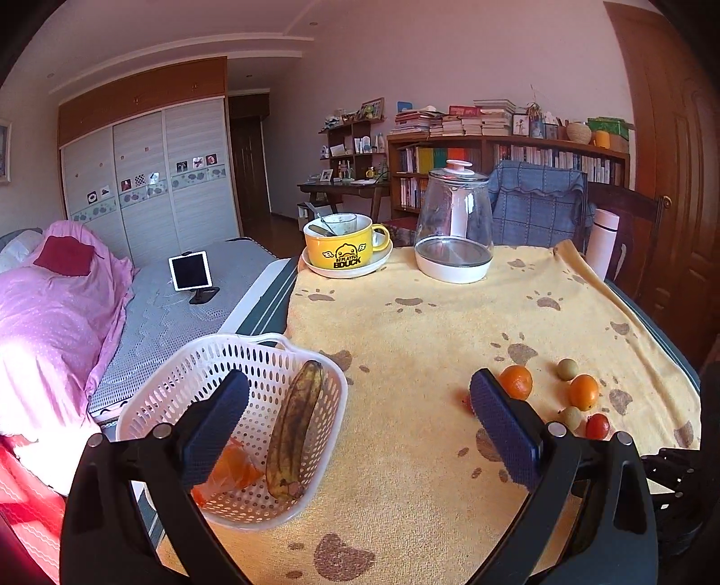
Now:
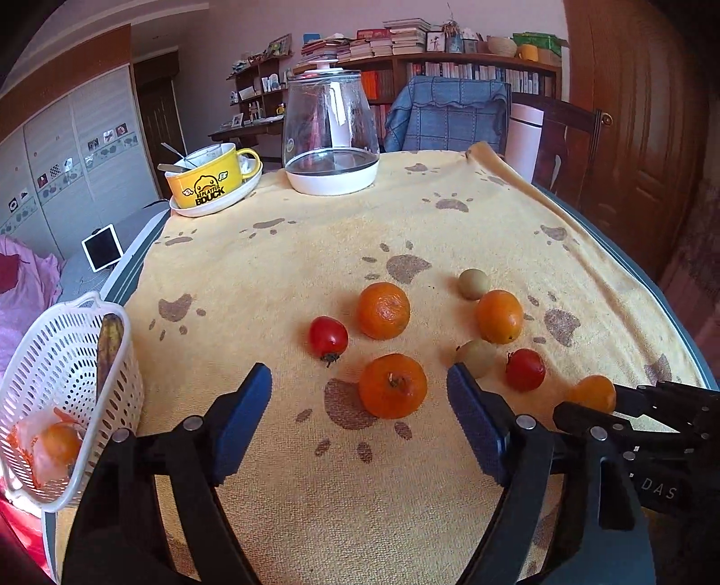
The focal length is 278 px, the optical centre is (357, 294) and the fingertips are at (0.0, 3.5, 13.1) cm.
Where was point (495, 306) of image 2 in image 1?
[582, 385]
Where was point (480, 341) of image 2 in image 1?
[573, 408]
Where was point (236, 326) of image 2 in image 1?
[400, 385]
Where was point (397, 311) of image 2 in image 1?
[528, 385]
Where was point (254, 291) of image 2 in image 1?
[411, 359]
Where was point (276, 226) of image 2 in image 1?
[419, 306]
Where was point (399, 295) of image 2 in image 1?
[529, 376]
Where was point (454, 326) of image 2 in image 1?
[553, 397]
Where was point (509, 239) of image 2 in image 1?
[588, 334]
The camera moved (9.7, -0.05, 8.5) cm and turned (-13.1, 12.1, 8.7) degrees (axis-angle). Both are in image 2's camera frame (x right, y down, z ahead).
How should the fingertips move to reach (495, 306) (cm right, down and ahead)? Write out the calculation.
Same point in image 1: (582, 385)
Lens distortion: too large to triangulate
Estimated depth ≈ 18.1 cm
Right of the camera ≈ 9.9 cm
Down from the camera ≈ 0.8 cm
Offset = (right, down, depth) - fingertips = (9.9, 0.8, 18.1) - (0.0, 3.5, 13.1) = (9.9, -2.7, 5.0) cm
Would closing now pinch that exact spot? no
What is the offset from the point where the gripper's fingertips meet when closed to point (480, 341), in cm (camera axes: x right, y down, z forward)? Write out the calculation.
Same point in image 1: (573, 408)
Lens distortion: too large to triangulate
Estimated depth ≈ 16.8 cm
Right of the camera ≈ 8.1 cm
Down from the camera ≈ 3.1 cm
Offset = (right, down, depth) - fingertips = (8.1, 3.1, 16.8) - (0.0, 3.5, 13.1) = (8.1, -0.4, 3.7) cm
Would closing now pinch that exact spot? no
